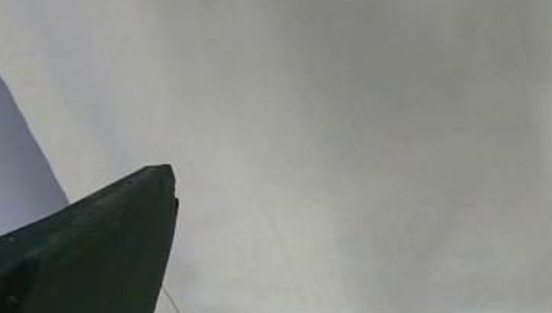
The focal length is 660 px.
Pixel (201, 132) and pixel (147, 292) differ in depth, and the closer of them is pixel (147, 292).
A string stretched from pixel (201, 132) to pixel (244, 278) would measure seven centimetres.
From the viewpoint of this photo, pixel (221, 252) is twenty-six centimetres away.
